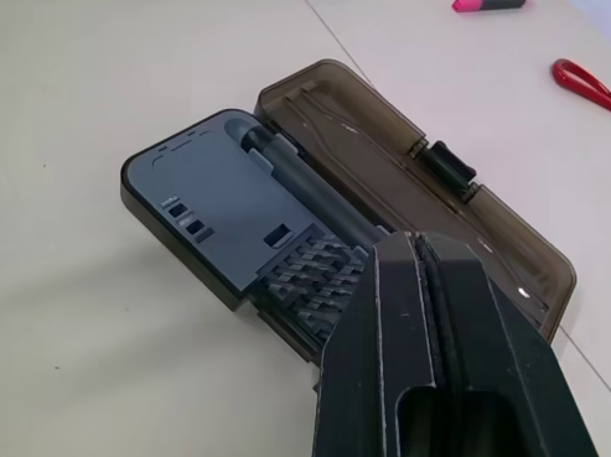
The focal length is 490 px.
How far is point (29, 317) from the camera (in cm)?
17.3
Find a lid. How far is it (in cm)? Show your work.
Position in the image: (407, 185)
Edges: (280, 82), (564, 306)
Apparent span = sqrt((564 - 280)^2 + (306 - 82)^2) = 362 px
True span ≈ 20.6 cm
Depth = focal length * true span / apparent span = 490 * 20.6 / 362 = 27.9 cm
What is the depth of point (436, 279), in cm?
7.3
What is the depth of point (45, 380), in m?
0.164
